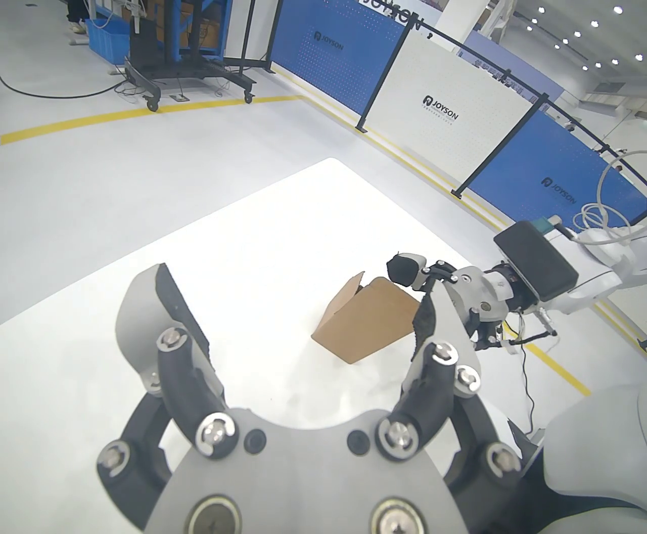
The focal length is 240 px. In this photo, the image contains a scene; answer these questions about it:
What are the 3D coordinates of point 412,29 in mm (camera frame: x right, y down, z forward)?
(1034, -2414, 2230)

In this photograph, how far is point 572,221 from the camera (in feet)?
7.74

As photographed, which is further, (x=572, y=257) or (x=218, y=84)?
(x=218, y=84)

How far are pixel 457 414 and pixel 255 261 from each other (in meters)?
0.39

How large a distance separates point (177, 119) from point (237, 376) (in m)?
2.07

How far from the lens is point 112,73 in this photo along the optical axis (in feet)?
5.82

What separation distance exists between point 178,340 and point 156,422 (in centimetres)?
3.1

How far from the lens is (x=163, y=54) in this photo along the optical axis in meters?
1.82

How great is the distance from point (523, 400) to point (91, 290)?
1949 millimetres

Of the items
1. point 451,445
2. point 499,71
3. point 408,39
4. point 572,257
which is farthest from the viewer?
point 408,39

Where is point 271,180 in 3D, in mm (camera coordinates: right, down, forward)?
(-260, -631, 1670)

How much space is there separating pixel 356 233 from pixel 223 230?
31.9 cm

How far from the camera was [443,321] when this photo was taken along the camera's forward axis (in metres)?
0.10

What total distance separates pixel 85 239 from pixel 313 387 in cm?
116.0

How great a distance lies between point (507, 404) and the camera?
124.2 centimetres

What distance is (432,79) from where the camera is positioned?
2382mm

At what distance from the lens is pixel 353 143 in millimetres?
2647

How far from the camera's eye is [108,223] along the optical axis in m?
1.04

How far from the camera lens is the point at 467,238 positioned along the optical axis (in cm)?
226.3

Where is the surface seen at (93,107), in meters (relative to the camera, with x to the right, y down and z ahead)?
(-1.419, -1.083, 1.463)

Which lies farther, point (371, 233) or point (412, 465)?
point (371, 233)

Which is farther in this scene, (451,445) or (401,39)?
(401,39)

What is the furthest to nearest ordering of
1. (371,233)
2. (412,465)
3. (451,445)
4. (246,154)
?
(246,154) → (371,233) → (451,445) → (412,465)
